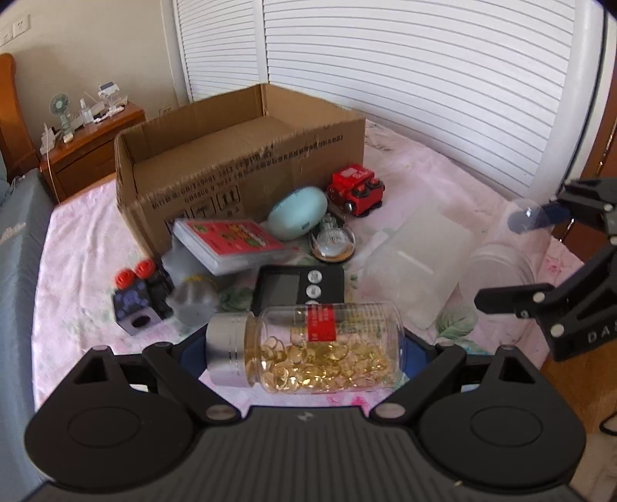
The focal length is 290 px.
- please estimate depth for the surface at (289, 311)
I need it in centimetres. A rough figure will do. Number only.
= 14
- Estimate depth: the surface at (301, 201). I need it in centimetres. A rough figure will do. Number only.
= 25
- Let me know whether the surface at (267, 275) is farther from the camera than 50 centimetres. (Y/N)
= N.
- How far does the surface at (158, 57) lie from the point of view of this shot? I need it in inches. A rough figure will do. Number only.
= 41
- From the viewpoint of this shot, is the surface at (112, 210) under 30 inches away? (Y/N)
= Y.
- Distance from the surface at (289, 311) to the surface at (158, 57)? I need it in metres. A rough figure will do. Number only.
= 1.57
